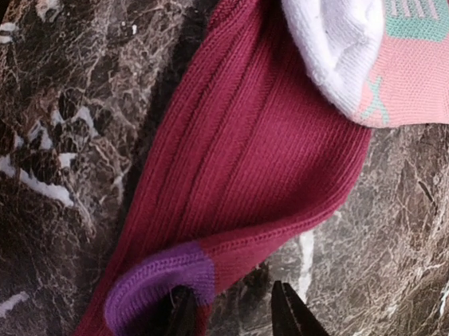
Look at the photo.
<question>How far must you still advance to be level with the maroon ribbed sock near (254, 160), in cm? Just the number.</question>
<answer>1.7</answer>
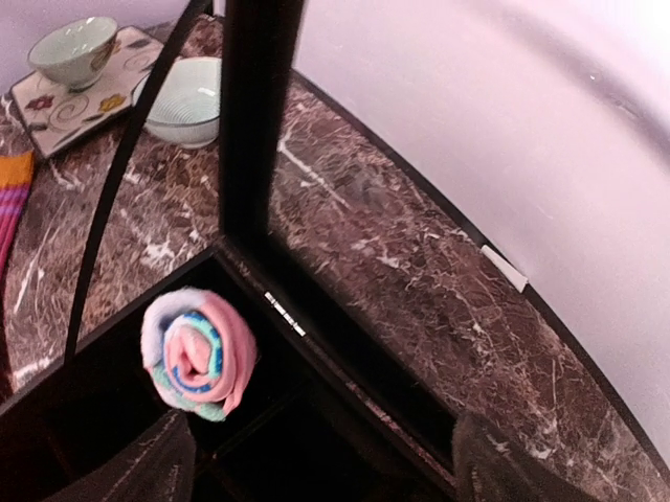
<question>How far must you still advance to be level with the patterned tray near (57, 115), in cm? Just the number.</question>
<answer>29.3</answer>
